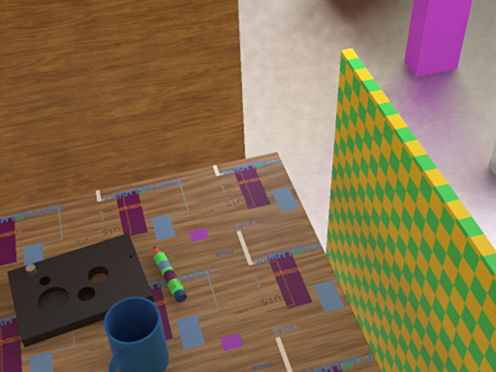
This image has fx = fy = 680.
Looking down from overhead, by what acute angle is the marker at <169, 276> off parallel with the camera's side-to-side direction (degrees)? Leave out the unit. 63
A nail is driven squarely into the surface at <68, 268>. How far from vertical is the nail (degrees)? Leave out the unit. 0
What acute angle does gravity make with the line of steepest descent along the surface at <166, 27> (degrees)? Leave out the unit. 0
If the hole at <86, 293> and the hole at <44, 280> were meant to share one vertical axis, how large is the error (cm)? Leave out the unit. 7
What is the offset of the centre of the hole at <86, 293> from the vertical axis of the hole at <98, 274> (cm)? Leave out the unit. 4
